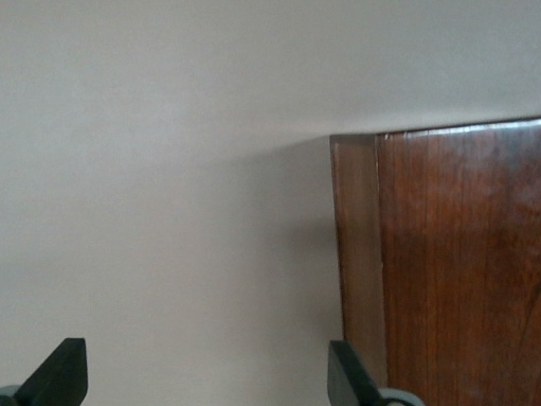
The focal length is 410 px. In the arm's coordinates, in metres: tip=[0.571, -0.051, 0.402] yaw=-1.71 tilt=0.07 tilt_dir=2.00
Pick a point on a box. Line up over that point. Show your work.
Box: pixel (463, 278)
Where the gripper would land: (243, 215)
Offset right in the picture: about 0.197 m
Offset up in the picture: about -0.026 m
Picture right, in the arm's axes = (cos(yaw), sin(yaw)) = (cos(-1.71), sin(-1.71)) = (-0.139, -0.990)
Picture up, in the arm's axes = (-sin(yaw), cos(yaw)) = (0.990, -0.139)
Move = offset right * picture right + offset up * picture up = 0.197 * (-0.139, -0.990) + (-0.026) * (0.990, -0.139) = (-0.053, -0.191) m
New position = tip + move = (0.571, -0.051) + (-0.053, -0.191) = (0.518, -0.242) m
Distance to move = sqrt((-0.053)^2 + (-0.191)^2) = 0.198 m
Already lined up (within 0.02 m)? 0.198 >= 0.02, so no
